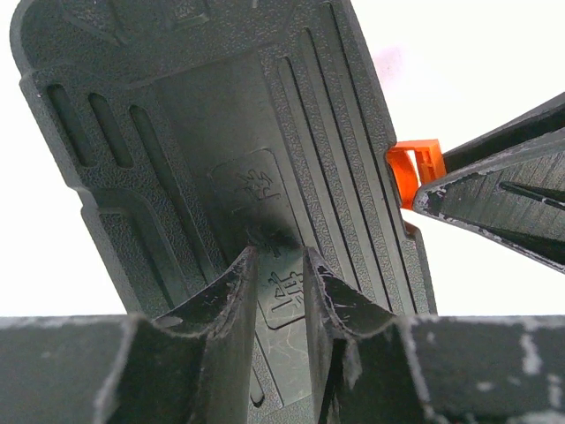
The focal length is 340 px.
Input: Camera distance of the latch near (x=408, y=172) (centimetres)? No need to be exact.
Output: 15 centimetres.
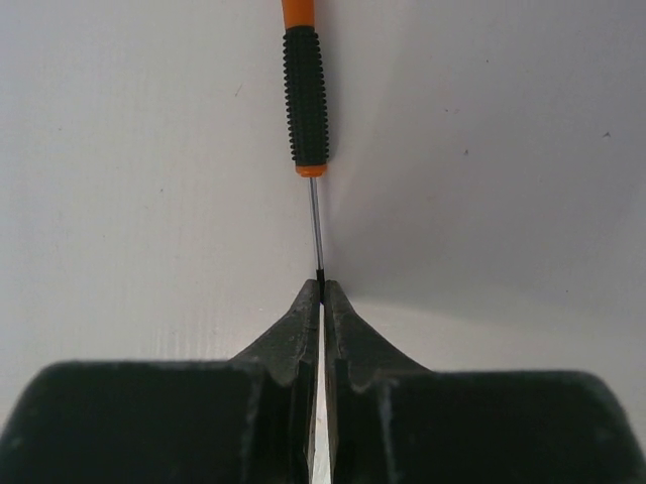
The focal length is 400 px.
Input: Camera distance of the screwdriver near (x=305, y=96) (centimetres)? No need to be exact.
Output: 13 centimetres.
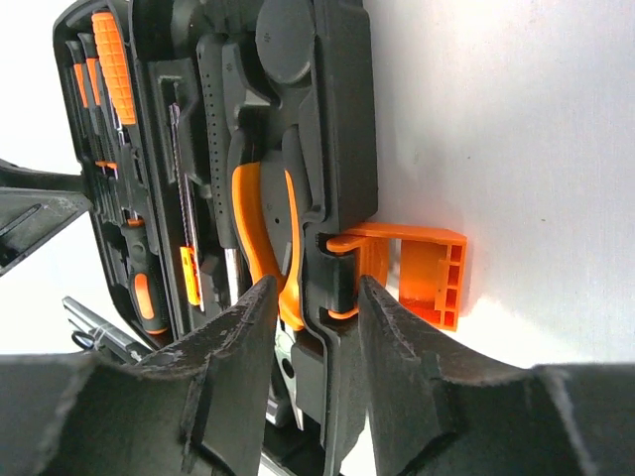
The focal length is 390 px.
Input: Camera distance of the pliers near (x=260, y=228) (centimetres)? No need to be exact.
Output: 18 centimetres.
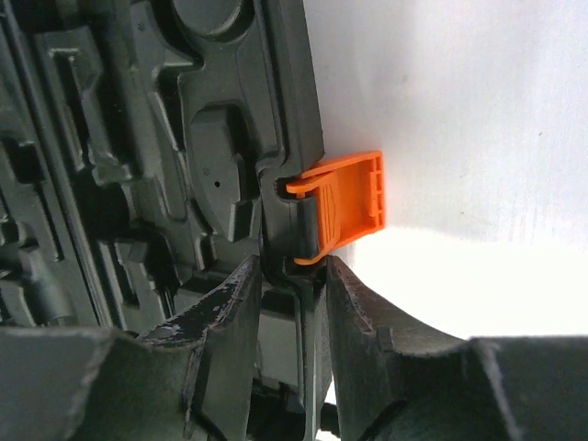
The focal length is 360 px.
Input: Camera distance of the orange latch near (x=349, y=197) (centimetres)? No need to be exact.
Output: 15 centimetres.
